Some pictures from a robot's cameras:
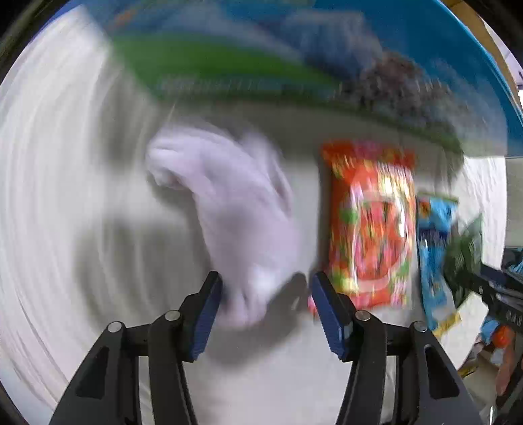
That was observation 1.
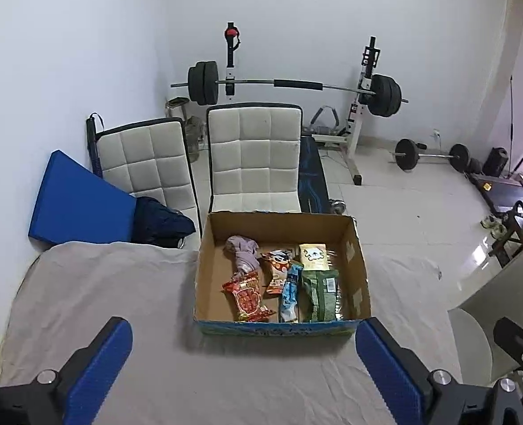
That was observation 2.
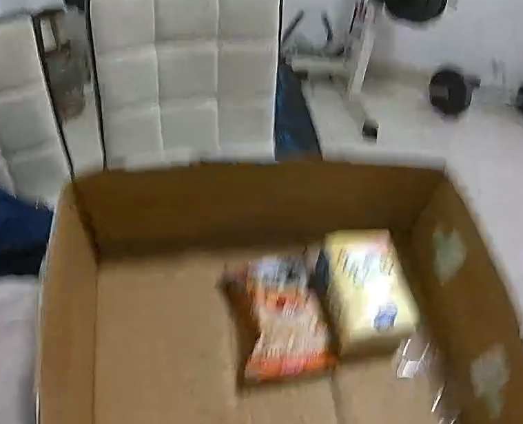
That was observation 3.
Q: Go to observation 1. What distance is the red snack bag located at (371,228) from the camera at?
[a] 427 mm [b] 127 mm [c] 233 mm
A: b
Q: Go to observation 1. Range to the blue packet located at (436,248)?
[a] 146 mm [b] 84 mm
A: a
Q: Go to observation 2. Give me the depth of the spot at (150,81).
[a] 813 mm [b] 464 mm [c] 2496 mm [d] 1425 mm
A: d
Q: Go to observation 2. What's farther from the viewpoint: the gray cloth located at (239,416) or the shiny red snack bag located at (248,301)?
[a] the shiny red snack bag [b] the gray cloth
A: a
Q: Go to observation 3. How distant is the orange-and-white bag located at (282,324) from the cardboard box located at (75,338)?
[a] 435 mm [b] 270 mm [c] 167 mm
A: c
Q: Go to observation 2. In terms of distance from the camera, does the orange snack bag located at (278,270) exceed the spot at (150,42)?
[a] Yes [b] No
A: b
